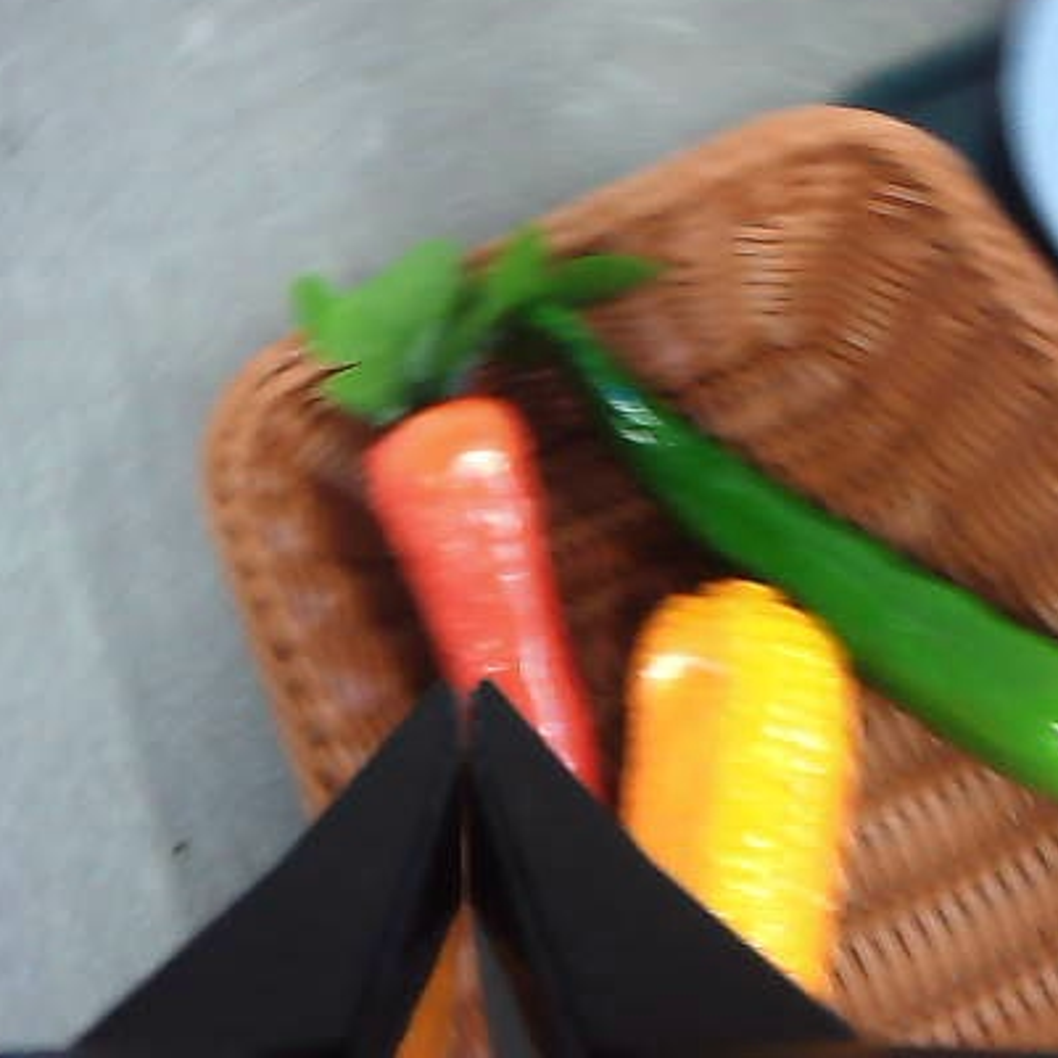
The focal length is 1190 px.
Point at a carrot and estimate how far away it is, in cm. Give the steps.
Location: (473, 544)
Edge pixels: (422, 619), (559, 589)
Span in pixels = √((559 − 422)² + (619 − 589)²) = 140 px
Actual span ≈ 3.3 cm
Depth = focal length × actual span ÷ span in pixels = 1190 × 3.3 ÷ 140 = 28.1 cm
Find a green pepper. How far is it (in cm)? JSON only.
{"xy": [869, 610], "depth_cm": 27.6}
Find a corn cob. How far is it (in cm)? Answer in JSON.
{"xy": [745, 766], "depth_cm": 25.0}
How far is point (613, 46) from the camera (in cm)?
39.8
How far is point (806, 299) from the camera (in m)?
0.326
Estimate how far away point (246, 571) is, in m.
0.277
